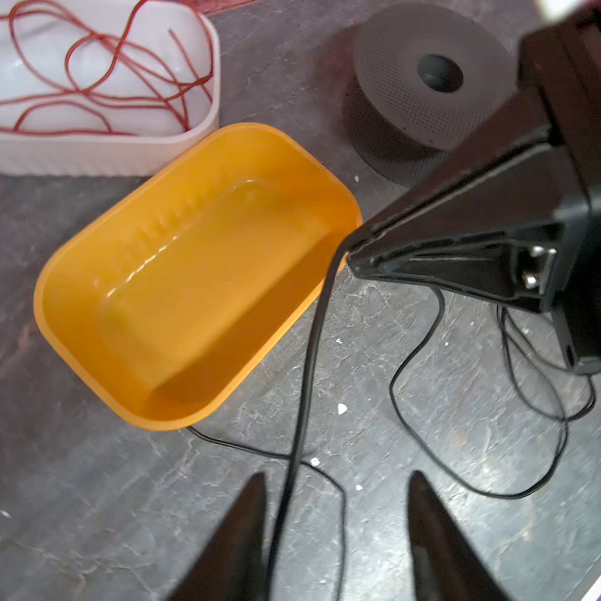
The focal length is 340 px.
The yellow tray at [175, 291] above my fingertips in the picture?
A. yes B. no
A.
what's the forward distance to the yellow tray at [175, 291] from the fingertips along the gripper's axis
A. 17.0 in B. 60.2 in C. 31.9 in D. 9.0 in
D.
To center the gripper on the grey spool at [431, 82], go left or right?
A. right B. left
A.
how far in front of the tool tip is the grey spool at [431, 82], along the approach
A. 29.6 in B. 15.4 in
B.
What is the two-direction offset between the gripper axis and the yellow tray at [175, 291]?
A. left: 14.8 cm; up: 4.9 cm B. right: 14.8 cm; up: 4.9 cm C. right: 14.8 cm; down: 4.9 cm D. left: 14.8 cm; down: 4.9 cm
D.
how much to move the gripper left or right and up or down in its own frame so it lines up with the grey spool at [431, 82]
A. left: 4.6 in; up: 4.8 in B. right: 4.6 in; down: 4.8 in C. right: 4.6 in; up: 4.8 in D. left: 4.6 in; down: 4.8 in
C.
